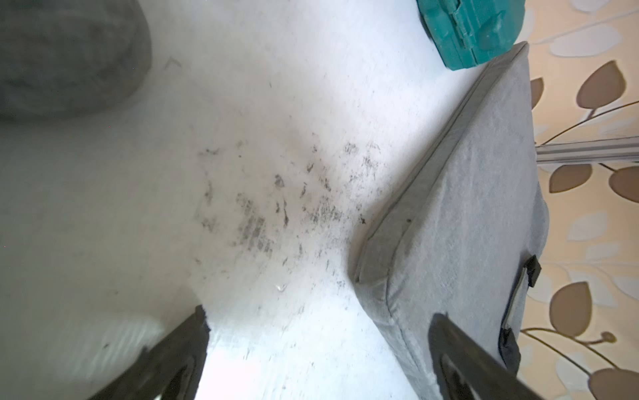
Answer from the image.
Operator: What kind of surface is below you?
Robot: It's a smooth white surface with dark smudges on it.
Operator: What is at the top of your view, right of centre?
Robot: It's a teal plastic object, only partly in view.
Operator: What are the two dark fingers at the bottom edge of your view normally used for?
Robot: Gripping and holding objects
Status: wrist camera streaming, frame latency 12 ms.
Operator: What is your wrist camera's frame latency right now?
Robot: 12 ms
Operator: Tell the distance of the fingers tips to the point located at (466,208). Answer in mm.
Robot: roughly 174 millimeters
